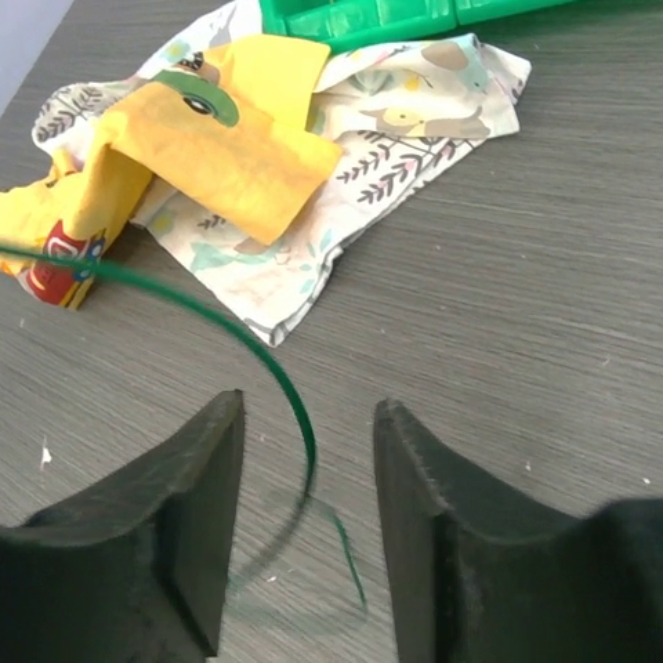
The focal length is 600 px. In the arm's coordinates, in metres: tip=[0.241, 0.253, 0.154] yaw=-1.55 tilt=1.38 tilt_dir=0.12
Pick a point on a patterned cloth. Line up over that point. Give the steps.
Patterned cloth: pixel (417, 97)
Spot straight below the gripper: (458, 513)
Offset right in the image ≈ 0.012 m, after correcting for the viewing angle (in raw pixels, the point is left of the landing spot)
Offset up in the image ≈ 0.224 m
Image right, in the arm's axes = (cos(yaw), sin(yaw)) = (cos(-1.55), sin(-1.55)) = (0.021, -1.000)
Image up, in the arm's axes = (-sin(yaw), cos(yaw)) = (1.000, 0.021)
Move = offset right × image right + offset up × image up = 0.012 × (0.021, -1.000) + 0.224 × (1.000, 0.021) = (0.224, -0.007) m
Target = tip + move = (0.241, 0.253) + (0.224, -0.007) = (0.465, 0.246) m
Distance to move = √(0.224² + (-0.007)²) = 0.224 m
Already lined up (within 0.02 m)? 0.224 ≥ 0.02, so no
